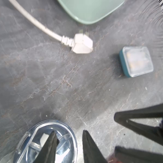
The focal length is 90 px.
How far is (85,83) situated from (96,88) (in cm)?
2.8

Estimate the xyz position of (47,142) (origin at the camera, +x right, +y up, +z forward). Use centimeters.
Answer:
(-2.8, -4.7, 7.2)

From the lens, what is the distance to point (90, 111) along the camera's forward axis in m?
0.168

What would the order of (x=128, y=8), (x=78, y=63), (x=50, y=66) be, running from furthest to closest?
(x=128, y=8) > (x=78, y=63) > (x=50, y=66)

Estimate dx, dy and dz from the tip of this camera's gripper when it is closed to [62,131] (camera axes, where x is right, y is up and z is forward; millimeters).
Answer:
(-15, -16, 34)

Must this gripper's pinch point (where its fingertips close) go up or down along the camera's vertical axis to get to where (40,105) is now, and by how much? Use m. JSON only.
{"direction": "up", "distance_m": 0.020}

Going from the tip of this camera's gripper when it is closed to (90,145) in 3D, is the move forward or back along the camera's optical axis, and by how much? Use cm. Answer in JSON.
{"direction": "back", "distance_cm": 2.1}

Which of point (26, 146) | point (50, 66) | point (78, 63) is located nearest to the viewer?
point (26, 146)

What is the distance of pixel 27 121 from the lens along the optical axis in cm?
11.0

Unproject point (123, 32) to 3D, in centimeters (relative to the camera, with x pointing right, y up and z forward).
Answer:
(11.1, 12.8, 27.0)

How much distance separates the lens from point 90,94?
0.570 ft

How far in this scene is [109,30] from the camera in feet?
0.778

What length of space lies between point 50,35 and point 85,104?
123 mm

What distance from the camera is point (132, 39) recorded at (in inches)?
11.43

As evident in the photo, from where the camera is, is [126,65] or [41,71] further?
[126,65]

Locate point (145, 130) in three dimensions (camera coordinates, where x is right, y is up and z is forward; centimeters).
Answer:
(8.0, -5.9, 12.8)

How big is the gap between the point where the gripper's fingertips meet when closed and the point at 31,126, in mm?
56

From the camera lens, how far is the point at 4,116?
97mm

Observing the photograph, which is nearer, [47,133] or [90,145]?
[90,145]

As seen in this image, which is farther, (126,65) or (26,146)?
(126,65)

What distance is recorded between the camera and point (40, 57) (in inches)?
5.23

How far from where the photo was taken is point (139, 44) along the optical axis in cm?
30.6

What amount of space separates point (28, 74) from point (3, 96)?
1.52 inches

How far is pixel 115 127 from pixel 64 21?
0.218 meters

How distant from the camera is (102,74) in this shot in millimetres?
199

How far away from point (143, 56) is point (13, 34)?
11.38 inches
